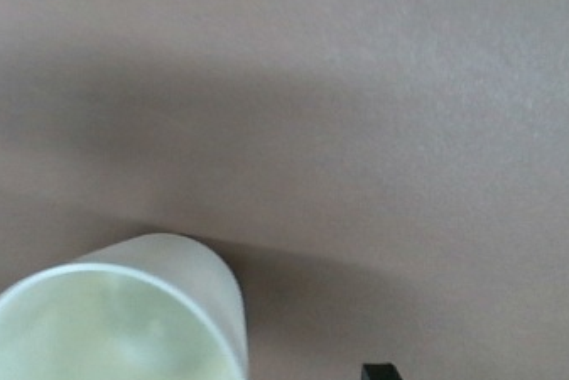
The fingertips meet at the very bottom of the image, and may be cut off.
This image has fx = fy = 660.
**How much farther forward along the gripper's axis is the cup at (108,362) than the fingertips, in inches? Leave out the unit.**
2.4

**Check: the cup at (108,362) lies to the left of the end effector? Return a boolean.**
True

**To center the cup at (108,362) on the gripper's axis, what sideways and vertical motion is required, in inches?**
1.0 to the left; 1.0 down

